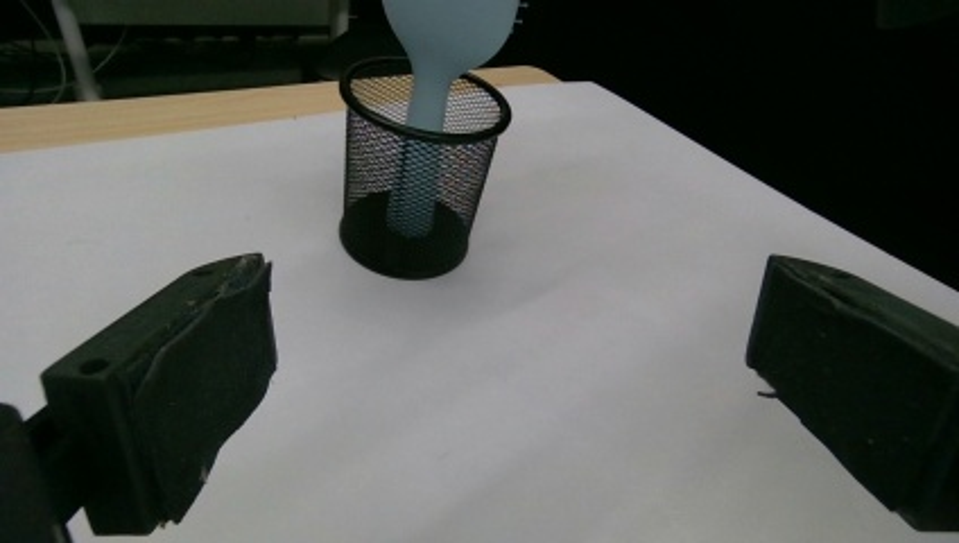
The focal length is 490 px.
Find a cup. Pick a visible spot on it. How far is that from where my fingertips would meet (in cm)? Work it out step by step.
Where the fingertips would meet: at (523, 280), depth ≈ 11.2 cm
Cup: at (417, 170), depth ≈ 24.3 cm
Ahead = object depth - fingertip depth = 24.3 - 11.2 = 13.1 cm
Right of the fingertips ≈ -4.1 cm
Down from the fingertips ≈ -5.2 cm
Straight-line distance = √(ahead² + right² + down²) = √(13.1² + (-4.1)² + (-5.2)²) = 14.7 cm
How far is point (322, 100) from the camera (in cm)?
47.2
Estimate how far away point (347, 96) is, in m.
0.24
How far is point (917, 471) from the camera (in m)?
0.06
